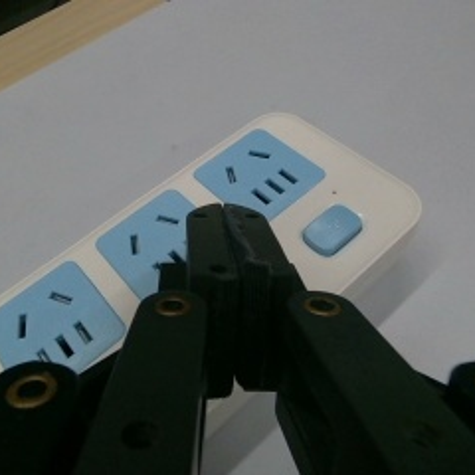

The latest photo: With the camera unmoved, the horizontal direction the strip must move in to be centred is right.
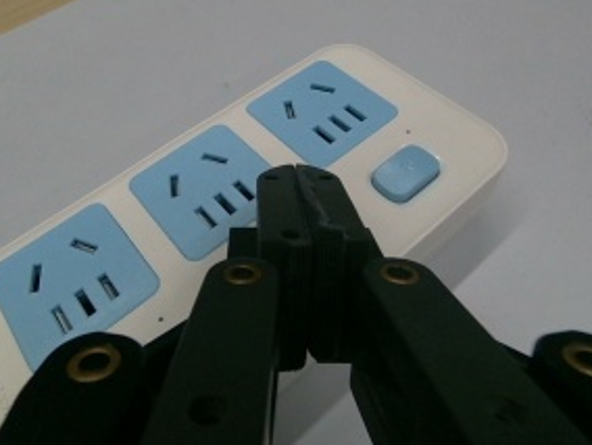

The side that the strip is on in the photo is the left.
